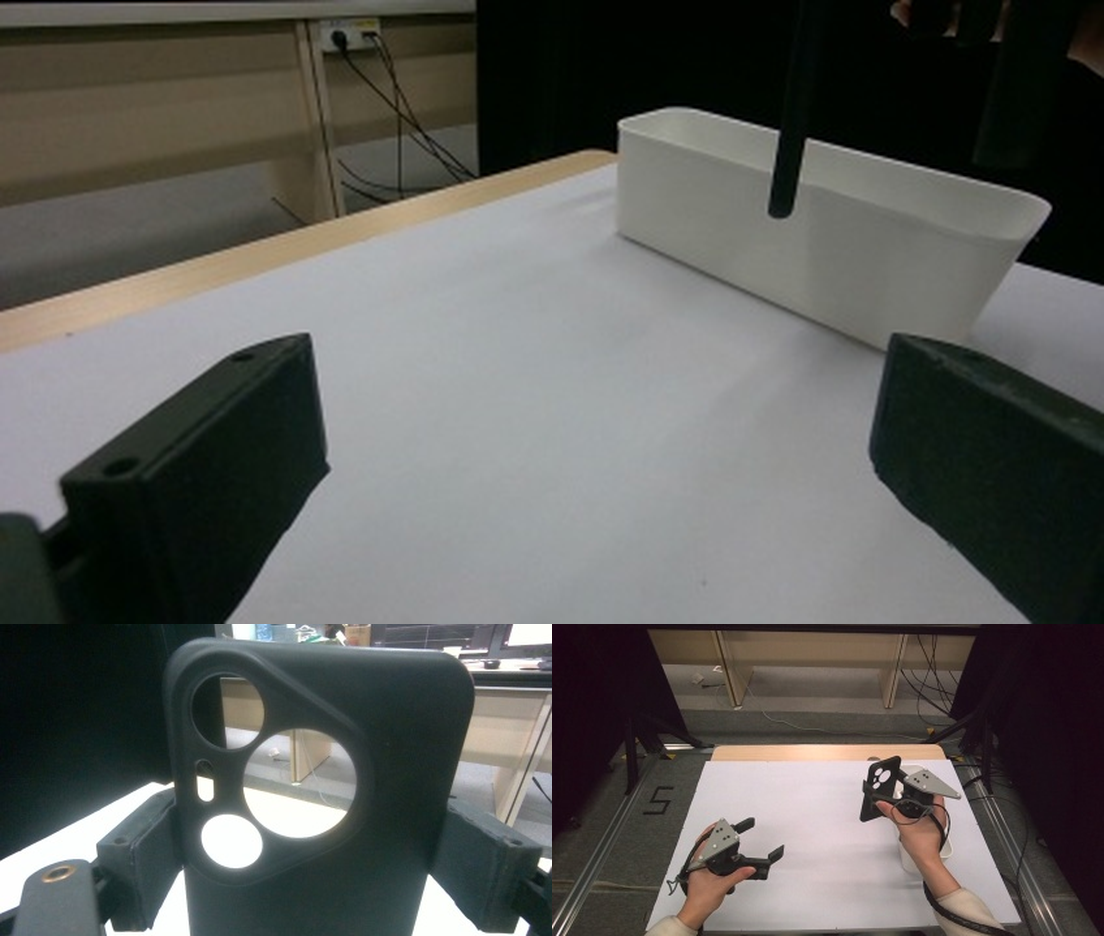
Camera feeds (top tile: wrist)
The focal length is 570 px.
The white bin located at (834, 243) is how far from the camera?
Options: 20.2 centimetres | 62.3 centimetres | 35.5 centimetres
35.5 centimetres
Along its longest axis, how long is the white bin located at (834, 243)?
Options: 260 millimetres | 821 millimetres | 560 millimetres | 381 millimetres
260 millimetres
